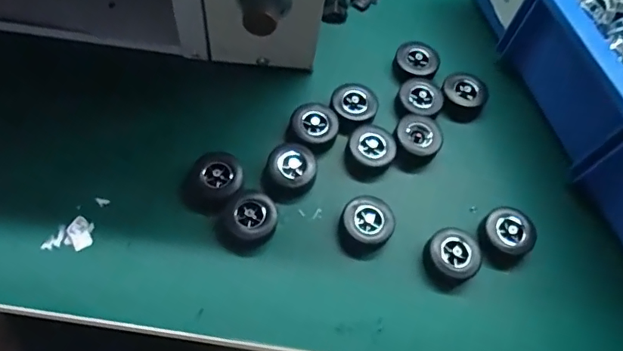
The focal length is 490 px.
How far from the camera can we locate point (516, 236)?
35.5 centimetres

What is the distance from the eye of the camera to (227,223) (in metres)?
0.34

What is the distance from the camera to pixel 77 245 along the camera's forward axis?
33.3cm

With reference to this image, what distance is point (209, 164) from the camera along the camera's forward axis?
1.164ft

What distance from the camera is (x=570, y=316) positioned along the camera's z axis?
382 mm

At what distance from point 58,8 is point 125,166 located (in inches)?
5.75

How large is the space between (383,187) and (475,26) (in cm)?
19.8

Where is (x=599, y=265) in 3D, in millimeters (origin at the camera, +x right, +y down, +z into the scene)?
(219, 68, 374)

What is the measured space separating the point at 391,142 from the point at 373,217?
2.49 inches

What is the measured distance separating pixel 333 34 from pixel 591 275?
0.29m

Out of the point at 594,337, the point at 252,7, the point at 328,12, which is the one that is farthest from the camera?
the point at 328,12

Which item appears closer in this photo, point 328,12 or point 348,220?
point 348,220

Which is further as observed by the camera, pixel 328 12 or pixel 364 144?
pixel 328 12

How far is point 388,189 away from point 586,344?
18.9cm

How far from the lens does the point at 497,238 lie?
35.1 cm

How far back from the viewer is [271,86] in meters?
0.42

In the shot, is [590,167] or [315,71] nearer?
[590,167]

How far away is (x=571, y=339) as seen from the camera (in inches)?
14.91

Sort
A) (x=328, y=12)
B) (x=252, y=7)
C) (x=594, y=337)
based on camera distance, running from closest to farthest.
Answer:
(x=252, y=7) → (x=594, y=337) → (x=328, y=12)

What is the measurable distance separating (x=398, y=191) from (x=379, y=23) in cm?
17.0

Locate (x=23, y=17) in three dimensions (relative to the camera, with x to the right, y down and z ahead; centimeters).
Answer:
(-24.2, -13.3, 41.3)

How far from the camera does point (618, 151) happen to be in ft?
1.09

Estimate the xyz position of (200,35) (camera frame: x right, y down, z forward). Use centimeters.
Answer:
(-8.7, -10.9, 38.5)
